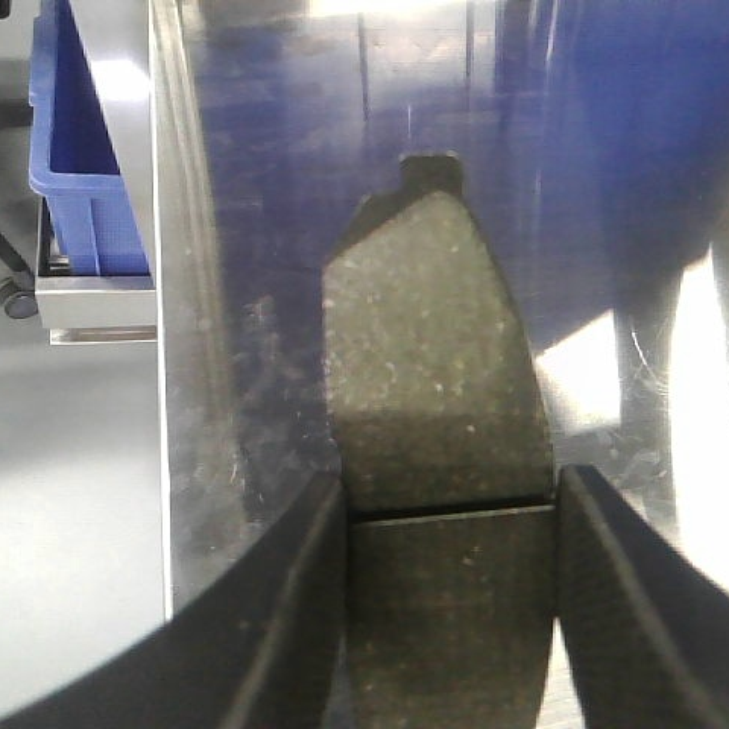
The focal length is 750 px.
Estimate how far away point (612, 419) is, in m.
0.33
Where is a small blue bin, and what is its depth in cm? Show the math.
Position in the image: (73, 173)
Endpoints: (33, 40), (105, 274)
Size in the image = sqrt((105 - 33)^2 + (274 - 40)^2) = 245 px
Physical size ≈ 24.6 cm
Distance = focal length * physical size / size in the image = 750 * 24.6 / 245 = 75.3 cm
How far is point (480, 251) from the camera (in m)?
0.12
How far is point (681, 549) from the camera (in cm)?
30.2
